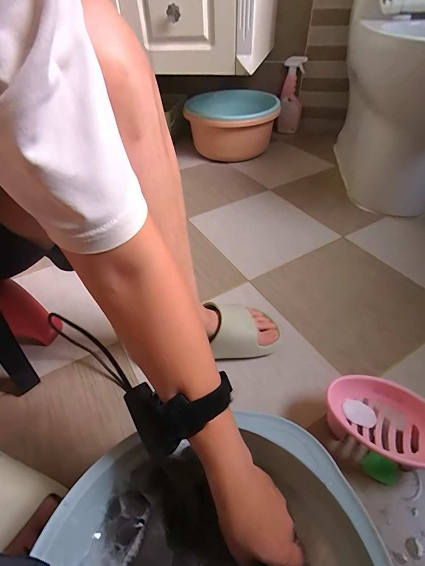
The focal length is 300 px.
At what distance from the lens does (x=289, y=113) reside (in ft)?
3.92

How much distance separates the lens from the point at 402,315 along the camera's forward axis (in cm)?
57.5

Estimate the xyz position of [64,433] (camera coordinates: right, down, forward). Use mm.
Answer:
(-220, 224, 442)

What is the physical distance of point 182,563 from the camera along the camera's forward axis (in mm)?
309

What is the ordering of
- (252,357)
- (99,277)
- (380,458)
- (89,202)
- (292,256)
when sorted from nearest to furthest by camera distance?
1. (89,202)
2. (99,277)
3. (380,458)
4. (252,357)
5. (292,256)

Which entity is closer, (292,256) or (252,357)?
(252,357)

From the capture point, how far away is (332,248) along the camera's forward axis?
72.7 centimetres

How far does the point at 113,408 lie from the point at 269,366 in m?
0.26

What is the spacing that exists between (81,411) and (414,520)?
0.47m

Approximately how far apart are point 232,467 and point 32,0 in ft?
1.07

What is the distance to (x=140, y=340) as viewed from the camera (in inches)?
9.37

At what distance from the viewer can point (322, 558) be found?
297 millimetres

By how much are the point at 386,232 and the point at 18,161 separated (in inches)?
34.53

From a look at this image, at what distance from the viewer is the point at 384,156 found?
95.8 cm

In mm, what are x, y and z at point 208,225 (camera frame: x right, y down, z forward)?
(-11, -152, 789)

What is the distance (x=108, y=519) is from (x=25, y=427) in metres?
0.22

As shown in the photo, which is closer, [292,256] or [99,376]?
[99,376]

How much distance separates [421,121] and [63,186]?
86.3 centimetres

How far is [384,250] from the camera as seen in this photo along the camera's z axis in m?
0.82

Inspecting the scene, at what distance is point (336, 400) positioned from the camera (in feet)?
1.38

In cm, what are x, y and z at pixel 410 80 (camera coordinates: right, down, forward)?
(41.4, -42.4, 62.1)

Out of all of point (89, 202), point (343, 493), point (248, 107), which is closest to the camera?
point (89, 202)

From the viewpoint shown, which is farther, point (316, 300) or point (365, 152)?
point (365, 152)
